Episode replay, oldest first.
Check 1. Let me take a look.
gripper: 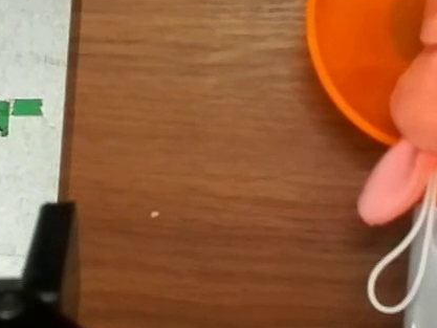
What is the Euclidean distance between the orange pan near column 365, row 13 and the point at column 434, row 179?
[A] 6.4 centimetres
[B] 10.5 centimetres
A
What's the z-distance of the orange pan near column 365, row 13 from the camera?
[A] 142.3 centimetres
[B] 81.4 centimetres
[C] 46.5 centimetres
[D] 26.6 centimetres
D
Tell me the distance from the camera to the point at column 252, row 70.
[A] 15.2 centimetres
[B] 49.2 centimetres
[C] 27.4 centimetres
C
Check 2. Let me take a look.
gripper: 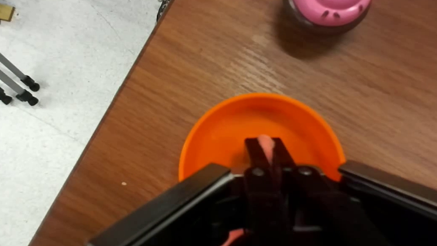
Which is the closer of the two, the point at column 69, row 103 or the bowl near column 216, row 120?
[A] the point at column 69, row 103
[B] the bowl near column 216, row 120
B
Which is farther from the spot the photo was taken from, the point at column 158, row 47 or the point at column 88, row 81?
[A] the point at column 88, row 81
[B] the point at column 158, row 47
A
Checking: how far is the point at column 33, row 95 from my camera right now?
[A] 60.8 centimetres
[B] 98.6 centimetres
B
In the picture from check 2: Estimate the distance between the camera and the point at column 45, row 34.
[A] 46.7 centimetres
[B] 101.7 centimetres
B
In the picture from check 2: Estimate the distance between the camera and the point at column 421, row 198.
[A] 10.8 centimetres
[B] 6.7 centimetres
A
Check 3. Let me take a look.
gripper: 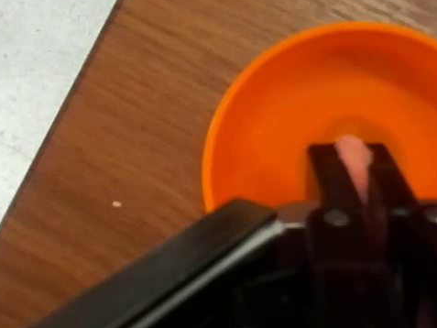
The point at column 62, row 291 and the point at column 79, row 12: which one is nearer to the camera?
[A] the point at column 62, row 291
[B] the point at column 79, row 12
A
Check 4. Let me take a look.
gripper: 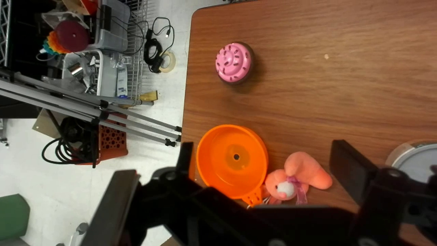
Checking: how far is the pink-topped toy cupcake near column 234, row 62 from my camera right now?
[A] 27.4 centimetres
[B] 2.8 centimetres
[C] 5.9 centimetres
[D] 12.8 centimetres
A
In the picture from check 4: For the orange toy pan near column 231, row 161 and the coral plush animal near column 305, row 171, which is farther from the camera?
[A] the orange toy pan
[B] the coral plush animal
A
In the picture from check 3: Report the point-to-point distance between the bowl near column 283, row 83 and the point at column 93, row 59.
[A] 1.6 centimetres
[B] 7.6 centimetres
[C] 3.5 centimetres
B
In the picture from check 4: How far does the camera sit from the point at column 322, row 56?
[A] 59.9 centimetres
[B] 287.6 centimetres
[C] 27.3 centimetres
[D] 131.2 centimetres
C
